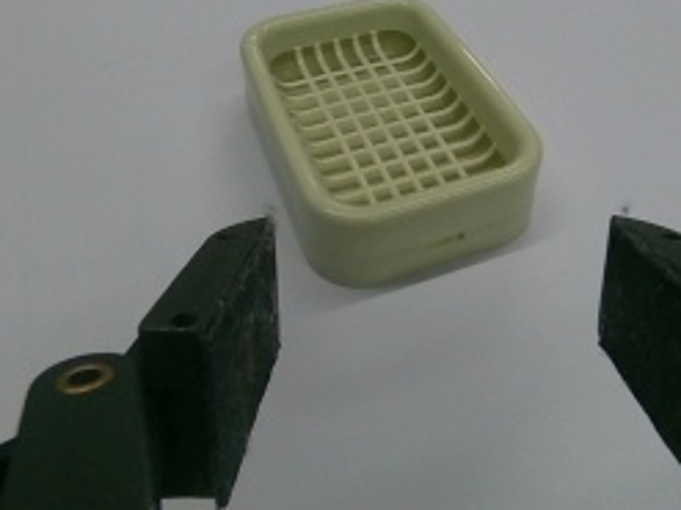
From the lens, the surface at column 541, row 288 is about 200mm away.
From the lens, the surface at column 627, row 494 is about 159mm away.
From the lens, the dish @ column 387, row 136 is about 220mm away.
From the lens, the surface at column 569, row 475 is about 162mm away.
